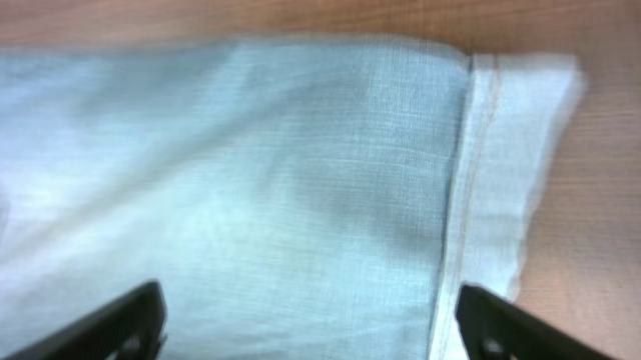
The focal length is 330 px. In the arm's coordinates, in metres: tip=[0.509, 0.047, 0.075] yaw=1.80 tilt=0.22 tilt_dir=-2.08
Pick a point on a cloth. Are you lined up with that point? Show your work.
Cloth: pixel (230, 169)
Spot straight below the gripper: (343, 206)
Gap right in the picture ≈ -0.061 m
Gap up in the picture ≈ 0.016 m
Picture right, in the arm's axes = (cos(yaw), sin(yaw)) = (cos(1.80), sin(1.80)) = (-0.227, 0.974)
Picture up, in the arm's axes = (-sin(yaw), cos(yaw)) = (-0.974, -0.227)
Move = gap right * picture right + gap up * picture up = -0.061 * (-0.227, 0.974) + 0.016 * (-0.974, -0.227) = (-0.002, -0.063) m
Target = tip + move = (0.509, 0.047) + (-0.002, -0.063) = (0.507, -0.016) m
Length of the move = sqrt((-0.002)^2 + (-0.063)^2) = 0.063 m
Lined up (within 0.02 m)? 0.063 >= 0.02, so no
